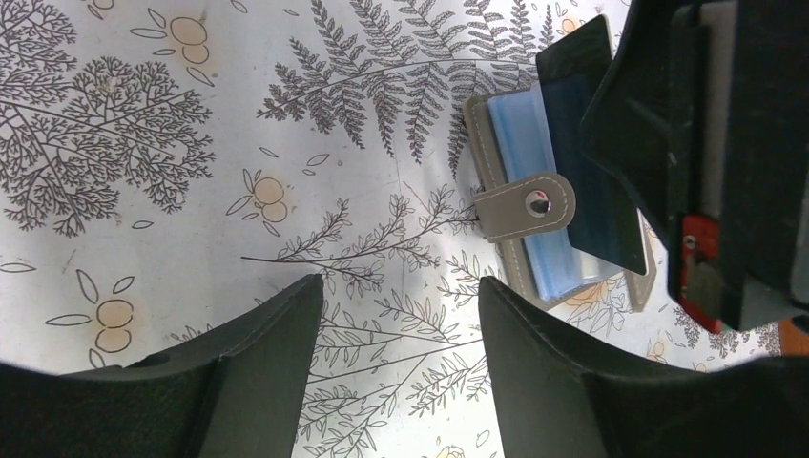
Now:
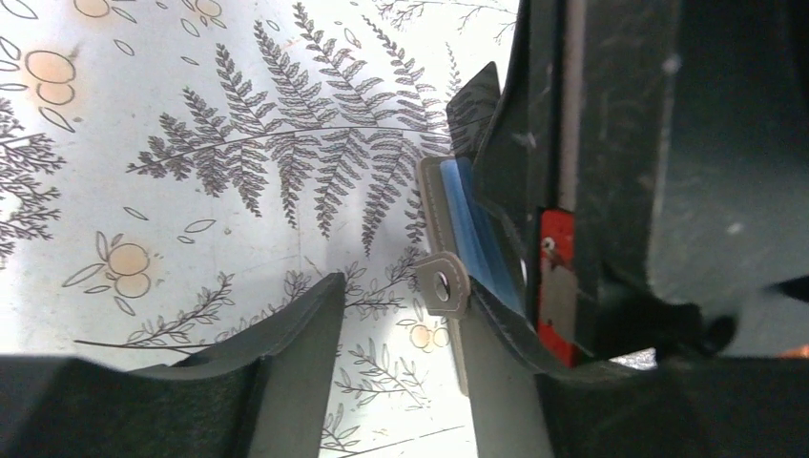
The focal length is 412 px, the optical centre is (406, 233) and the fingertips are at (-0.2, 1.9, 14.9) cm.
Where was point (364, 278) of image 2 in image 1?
[453, 198]
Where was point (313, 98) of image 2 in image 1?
[396, 37]
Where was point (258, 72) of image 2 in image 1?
[347, 16]
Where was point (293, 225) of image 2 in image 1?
[391, 155]
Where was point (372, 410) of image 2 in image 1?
[468, 310]
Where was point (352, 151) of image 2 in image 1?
[433, 84]
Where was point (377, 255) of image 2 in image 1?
[462, 177]
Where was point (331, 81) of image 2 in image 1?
[409, 19]
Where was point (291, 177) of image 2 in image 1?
[385, 112]
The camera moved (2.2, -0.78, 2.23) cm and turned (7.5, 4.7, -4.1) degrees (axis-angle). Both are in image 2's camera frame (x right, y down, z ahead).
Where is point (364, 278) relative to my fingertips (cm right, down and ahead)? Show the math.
Same point in image 1: (453, 198)
Lens distortion: small
With the camera's turn undone = (453, 198) rotated by (-7.5, -4.7, 4.1) degrees = (419, 254)
Shift in x = 419 - 364 = 55 px
Pixels from centre = 419 - 406 = 13 px
Depth = (focal length * move right - pixels from centre * move ahead) / shift = (412 * 2.2 - 13 * 2.23) / 55 = (906.4 - 28.99) / 55 = 877.41 / 55 = 16.0 cm
Right of the camera = (x - centre x) * depth / focal length = (364 - 406) * 16.0 / 412 = -1.6 cm
Down from the camera = (y - centre y) * depth / focal length = (278 - 233) * 16.0 / 412 = 1.7 cm
From the fingertips = (right, down, depth) - fingertips = (-1.6, 1.7, 16.0) - (-0.2, 1.9, 14.9) = (-1.4, -0.2, 1.1) cm
If I closed now, would that point be between the fingertips? maybe
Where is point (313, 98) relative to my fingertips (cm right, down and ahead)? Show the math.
Same point in image 1: (396, 37)
Lens distortion: small
With the camera's turn undone = (396, 37) rotated by (-7.5, -4.7, 4.1) degrees = (375, 98)
Shift in x = 375 - 313 = 62 px
Pixels from centre = 375 - 406 = -31 px
Depth = (focal length * move right - pixels from centre * move ahead) / shift = (412 * 2.2 - (-31) * 2.23) / 62 = (906.4 - (-69.13)) / 62 = 975.53 / 62 = 15.7 cm
Right of the camera = (x - centre x) * depth / focal length = (313 - 406) * 15.7 / 412 = -3.5 cm
Down from the camera = (y - centre y) * depth / focal length = (98 - 233) * 15.7 / 412 = -5.1 cm
From the fingertips = (right, down, depth) - fingertips = (-3.5, -5.1, 15.7) - (-0.2, 1.9, 14.9) = (-3.3, -7.0, 0.8) cm
If I closed now, would that point be between the fingertips? no
